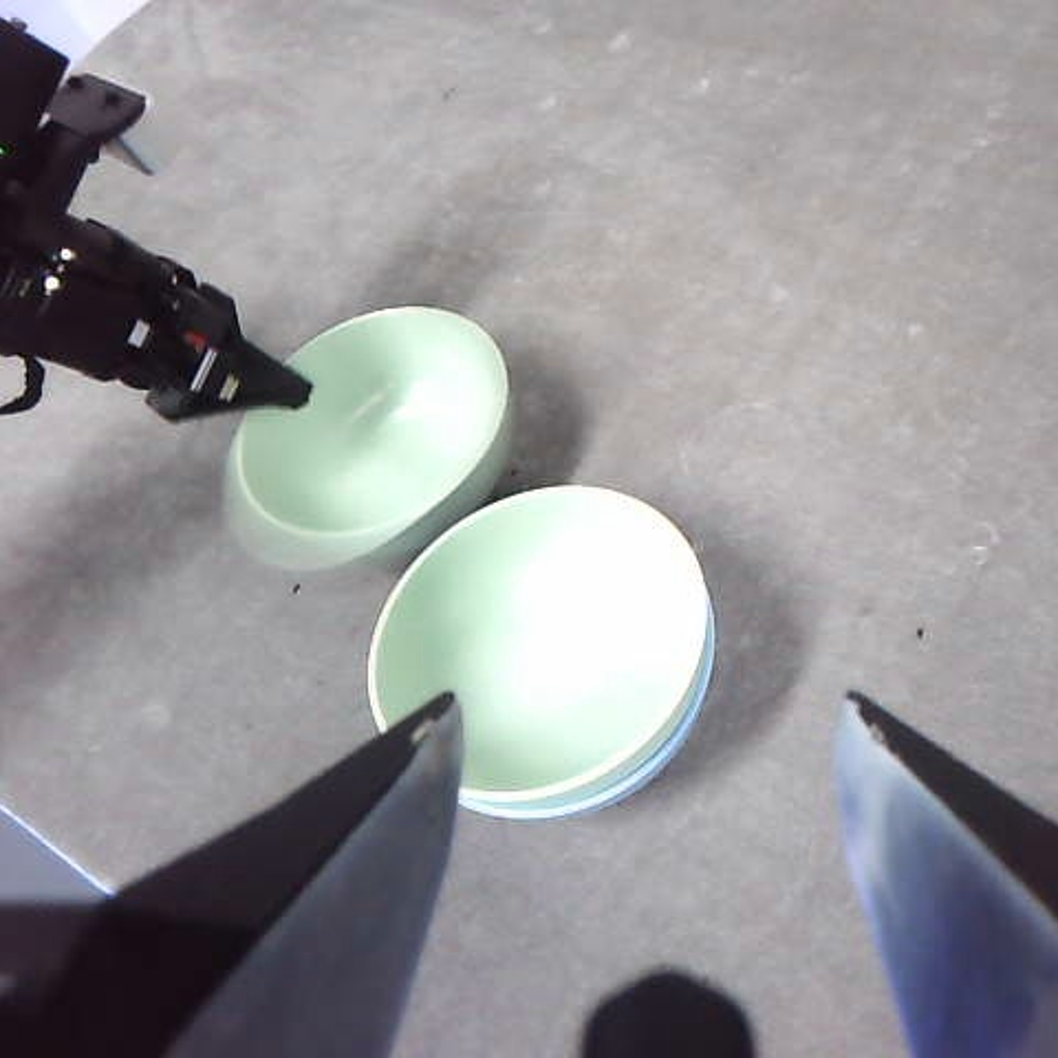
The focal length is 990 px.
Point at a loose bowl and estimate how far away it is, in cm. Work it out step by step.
Pixel: (371, 466)
Endpoints: (226, 456), (510, 419)
Size in pixels = sqrt((510 - 226)^2 + (456 - 419)^2) = 286 px
Actual size: about 13.8 cm
Depth = focal length * actual size / size in pixels = 990 * 13.8 / 286 = 47.8 cm
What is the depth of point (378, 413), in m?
0.53
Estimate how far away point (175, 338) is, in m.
0.43
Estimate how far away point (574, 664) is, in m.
0.42
